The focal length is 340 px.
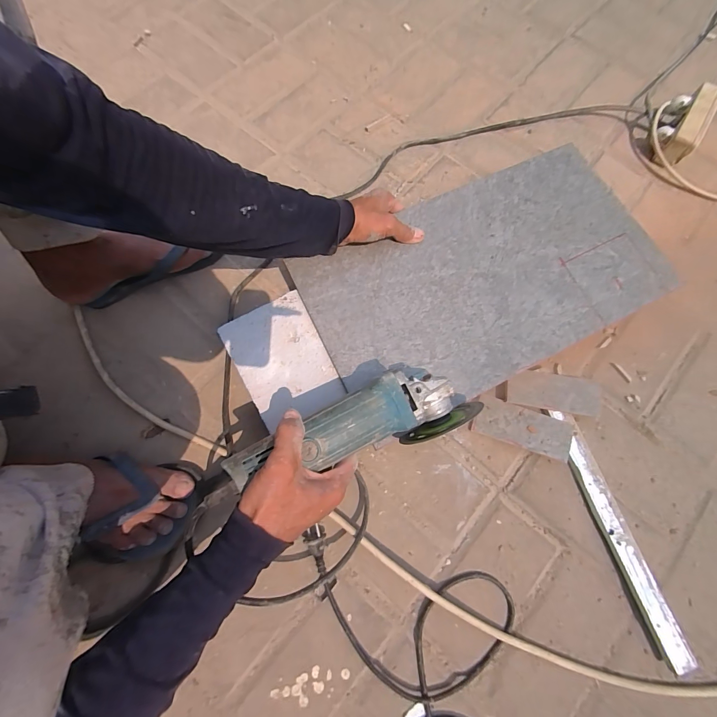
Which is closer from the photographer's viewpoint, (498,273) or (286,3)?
(498,273)

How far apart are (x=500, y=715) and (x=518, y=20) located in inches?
50.49

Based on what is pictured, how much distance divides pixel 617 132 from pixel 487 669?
944 mm

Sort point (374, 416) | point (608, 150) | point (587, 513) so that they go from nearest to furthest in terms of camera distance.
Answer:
1. point (374, 416)
2. point (587, 513)
3. point (608, 150)

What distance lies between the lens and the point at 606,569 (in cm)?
45.3

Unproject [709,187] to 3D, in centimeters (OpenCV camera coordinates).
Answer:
(67.5, -32.9, 64.9)

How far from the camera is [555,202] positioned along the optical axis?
516 millimetres

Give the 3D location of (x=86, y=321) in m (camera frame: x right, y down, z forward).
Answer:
(-0.420, -0.057, 0.520)

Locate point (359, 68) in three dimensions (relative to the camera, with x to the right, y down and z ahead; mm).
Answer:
(2, -600, 699)

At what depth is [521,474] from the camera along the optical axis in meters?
0.483

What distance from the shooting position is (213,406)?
0.488 m

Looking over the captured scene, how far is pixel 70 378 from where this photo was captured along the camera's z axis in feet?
1.675

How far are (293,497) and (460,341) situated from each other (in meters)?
0.282

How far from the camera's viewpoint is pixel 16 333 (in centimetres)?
52.3

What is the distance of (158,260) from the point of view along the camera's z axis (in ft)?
1.644

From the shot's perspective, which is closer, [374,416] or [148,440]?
[374,416]

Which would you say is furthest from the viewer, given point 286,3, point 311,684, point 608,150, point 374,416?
point 286,3

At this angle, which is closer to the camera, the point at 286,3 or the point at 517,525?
the point at 517,525

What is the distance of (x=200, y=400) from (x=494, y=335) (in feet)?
1.391

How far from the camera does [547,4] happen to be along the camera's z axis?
0.781 meters

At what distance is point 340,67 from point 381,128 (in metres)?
0.182

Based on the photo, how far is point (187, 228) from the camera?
30.5cm

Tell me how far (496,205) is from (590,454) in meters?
0.388
